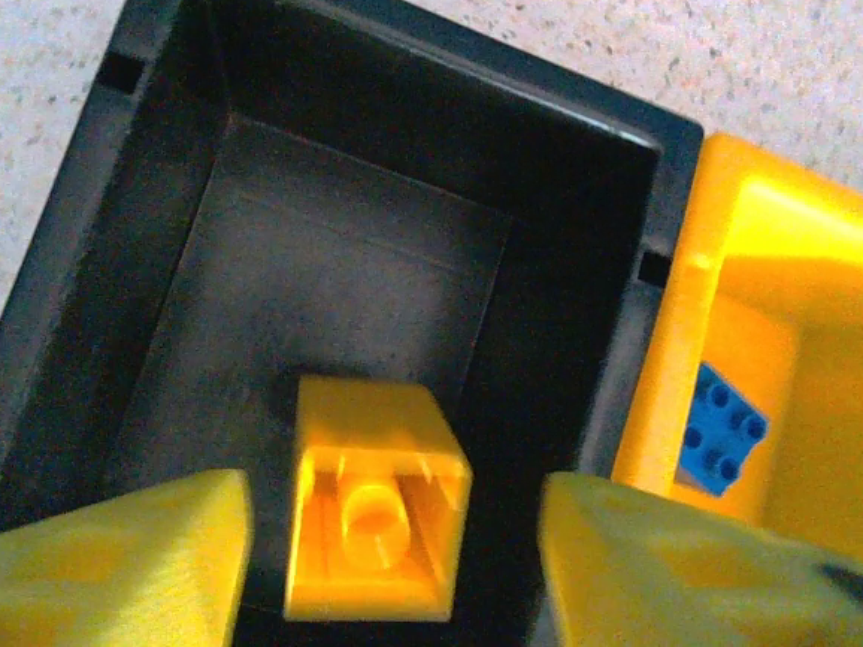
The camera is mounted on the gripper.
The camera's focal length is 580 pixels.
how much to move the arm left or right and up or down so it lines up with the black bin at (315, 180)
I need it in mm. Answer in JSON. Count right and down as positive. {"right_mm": -26, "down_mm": -19}
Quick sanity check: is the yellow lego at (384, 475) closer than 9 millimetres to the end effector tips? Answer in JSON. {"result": false}
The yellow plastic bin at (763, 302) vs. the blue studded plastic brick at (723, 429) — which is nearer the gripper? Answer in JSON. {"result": "blue studded plastic brick"}
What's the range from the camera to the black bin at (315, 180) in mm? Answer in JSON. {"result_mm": 186}
